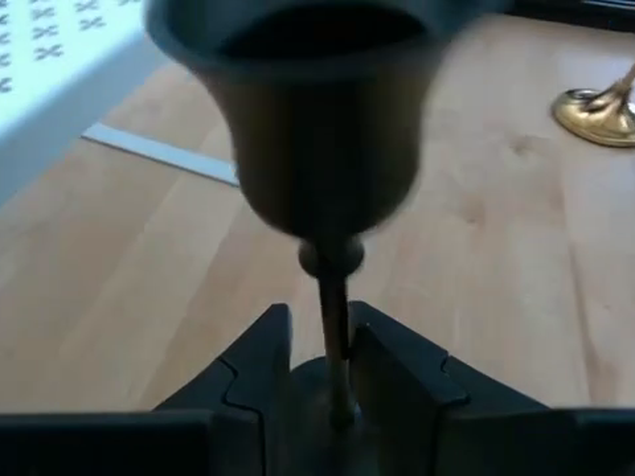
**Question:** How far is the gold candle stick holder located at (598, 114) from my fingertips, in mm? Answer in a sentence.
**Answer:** The gold candle stick holder located at (598, 114) lies roughly 321 millimeters from the fingertips.

